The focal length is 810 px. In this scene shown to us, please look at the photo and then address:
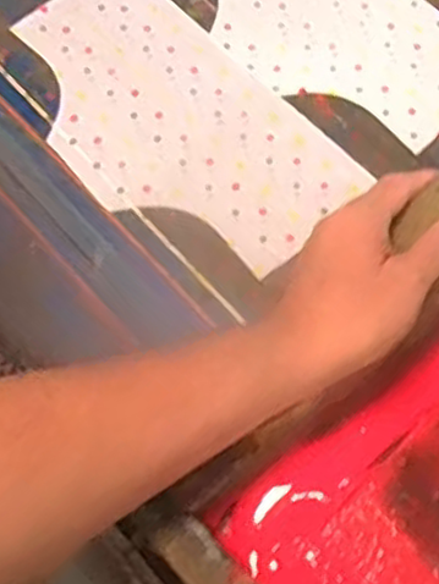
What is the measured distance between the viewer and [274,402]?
43.7 centimetres

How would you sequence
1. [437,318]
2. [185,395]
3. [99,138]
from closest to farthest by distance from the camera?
[185,395], [437,318], [99,138]

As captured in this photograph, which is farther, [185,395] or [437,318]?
[437,318]

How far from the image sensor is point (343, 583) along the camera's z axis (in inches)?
19.55

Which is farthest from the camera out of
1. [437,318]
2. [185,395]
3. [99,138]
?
[99,138]

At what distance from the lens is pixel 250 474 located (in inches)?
20.13

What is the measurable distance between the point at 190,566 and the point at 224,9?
0.442m

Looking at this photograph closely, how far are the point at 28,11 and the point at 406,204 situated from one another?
0.385m

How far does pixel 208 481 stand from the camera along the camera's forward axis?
47.8cm

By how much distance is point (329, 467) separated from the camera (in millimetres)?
510

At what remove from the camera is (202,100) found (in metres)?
0.638

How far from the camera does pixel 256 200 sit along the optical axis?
59.8cm

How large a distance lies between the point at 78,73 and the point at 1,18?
90 mm

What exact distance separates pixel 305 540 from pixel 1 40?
1.505 ft

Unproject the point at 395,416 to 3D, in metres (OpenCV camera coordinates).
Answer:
(0.114, 0.080, 0.516)

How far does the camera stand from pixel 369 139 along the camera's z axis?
605 mm

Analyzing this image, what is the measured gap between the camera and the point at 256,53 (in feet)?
2.139

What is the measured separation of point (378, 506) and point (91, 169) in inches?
12.63

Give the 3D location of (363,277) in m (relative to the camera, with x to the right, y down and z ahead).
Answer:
(0.082, -0.008, 0.450)

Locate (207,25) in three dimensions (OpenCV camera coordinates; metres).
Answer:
(-0.010, -0.223, 0.669)

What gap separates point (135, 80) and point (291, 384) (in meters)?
0.324

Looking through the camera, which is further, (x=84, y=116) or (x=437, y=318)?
(x=84, y=116)
